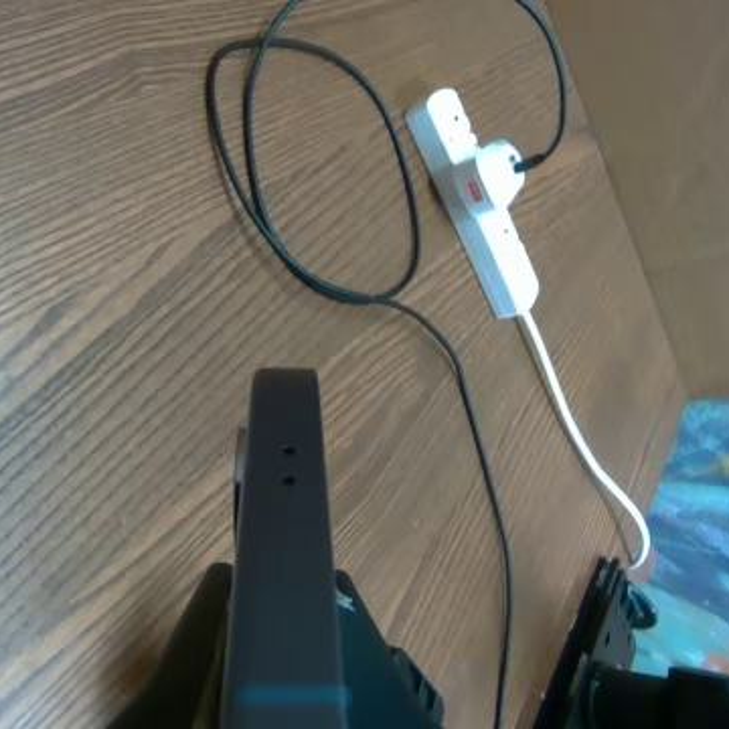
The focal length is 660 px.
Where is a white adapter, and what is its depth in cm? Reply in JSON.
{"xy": [478, 181], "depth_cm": 52.8}
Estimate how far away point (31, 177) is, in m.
0.32
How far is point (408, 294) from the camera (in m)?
0.52
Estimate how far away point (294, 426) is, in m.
0.10
